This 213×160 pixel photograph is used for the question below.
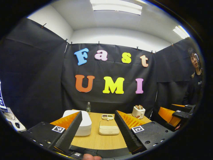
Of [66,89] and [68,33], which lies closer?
[66,89]

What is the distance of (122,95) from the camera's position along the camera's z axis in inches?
40.51

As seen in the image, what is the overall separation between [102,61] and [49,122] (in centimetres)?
137.9

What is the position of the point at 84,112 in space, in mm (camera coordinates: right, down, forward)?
(-192, 327, 544)

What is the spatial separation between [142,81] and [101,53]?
838 millimetres

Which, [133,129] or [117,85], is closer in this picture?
[133,129]

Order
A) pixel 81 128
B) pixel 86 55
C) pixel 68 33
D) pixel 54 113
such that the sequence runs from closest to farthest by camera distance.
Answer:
pixel 81 128
pixel 54 113
pixel 86 55
pixel 68 33

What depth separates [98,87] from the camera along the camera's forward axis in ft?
3.373

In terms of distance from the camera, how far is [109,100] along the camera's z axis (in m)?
1.007

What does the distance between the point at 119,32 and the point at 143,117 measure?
2.056 meters

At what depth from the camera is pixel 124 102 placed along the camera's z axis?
1011 millimetres

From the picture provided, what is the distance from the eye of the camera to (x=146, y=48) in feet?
3.586

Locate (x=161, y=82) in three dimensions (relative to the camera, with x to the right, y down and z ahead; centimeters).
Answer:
(89.6, 5.1, 89.4)

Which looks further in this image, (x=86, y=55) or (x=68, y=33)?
(x=68, y=33)

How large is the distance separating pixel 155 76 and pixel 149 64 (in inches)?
10.37

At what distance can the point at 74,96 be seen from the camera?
964mm

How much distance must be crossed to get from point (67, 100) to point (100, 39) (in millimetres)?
1584

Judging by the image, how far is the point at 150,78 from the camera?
101.0 centimetres

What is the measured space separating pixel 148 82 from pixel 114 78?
0.561 meters

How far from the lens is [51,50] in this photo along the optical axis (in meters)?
0.699

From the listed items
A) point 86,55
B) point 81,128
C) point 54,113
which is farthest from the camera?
point 86,55

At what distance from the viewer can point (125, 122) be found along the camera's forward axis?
0.094 meters

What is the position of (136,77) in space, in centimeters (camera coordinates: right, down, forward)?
(48.5, -5.4, 105.5)
